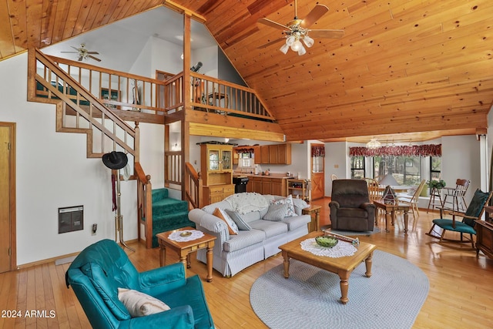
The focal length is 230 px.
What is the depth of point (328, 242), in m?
2.915
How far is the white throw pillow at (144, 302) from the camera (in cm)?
153.2
